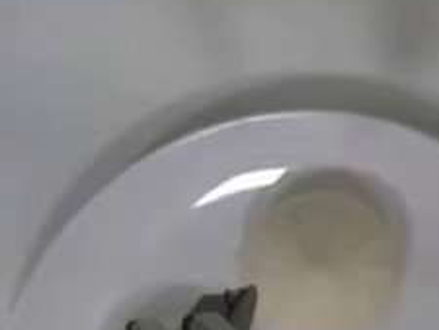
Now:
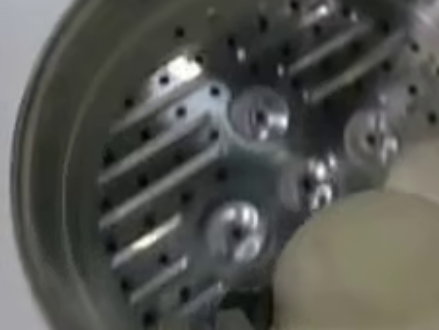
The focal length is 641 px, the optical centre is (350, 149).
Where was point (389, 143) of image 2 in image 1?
out of view
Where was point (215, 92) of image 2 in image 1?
out of view
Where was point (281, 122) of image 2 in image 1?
out of view
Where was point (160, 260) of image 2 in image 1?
out of view
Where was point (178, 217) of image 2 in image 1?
out of view
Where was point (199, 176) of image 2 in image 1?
out of view
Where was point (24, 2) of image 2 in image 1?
out of view
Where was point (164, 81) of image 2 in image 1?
out of view
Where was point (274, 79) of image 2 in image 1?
out of view
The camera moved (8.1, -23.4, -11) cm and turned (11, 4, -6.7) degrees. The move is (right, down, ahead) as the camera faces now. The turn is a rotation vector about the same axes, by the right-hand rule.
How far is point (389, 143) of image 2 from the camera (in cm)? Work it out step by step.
Match in image 1: out of view, so can't triangulate
Depth by eye ≈ 41.1 cm
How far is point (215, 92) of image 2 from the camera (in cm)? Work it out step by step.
Match in image 1: out of view, so can't triangulate
Depth by eye ≈ 40.2 cm
